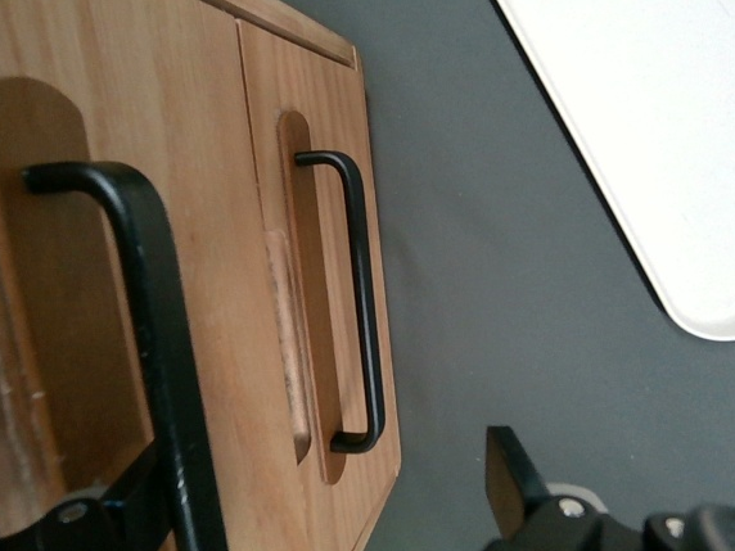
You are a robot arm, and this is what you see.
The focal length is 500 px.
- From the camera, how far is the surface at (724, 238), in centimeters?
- Approx. 31.3 centimeters
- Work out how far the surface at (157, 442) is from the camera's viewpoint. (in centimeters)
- Approx. 11.5 centimeters
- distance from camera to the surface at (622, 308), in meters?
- Approx. 0.341 meters
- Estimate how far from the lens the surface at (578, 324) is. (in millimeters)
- Approx. 353 millimeters
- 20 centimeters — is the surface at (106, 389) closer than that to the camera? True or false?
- True
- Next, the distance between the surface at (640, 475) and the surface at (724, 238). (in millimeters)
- Approx. 180 millimeters
